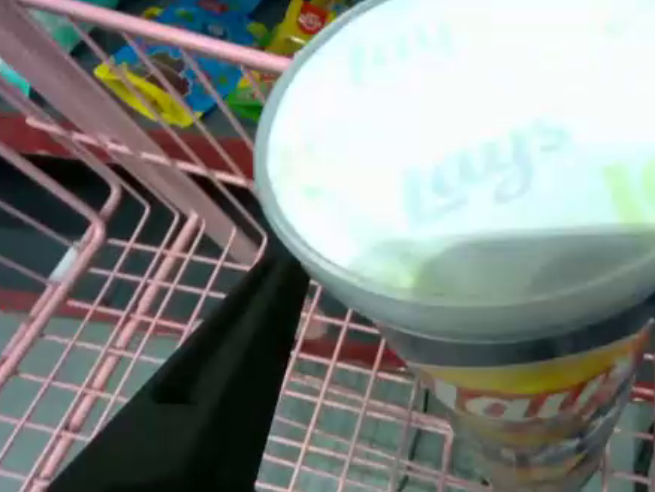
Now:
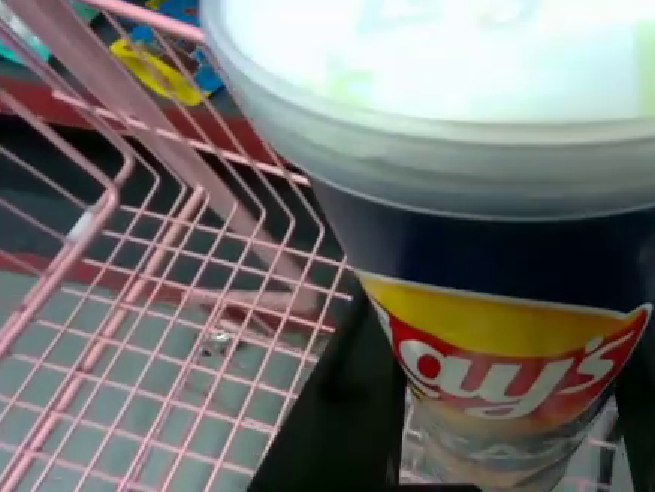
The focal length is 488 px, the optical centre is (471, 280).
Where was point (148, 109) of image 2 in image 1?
[132, 133]
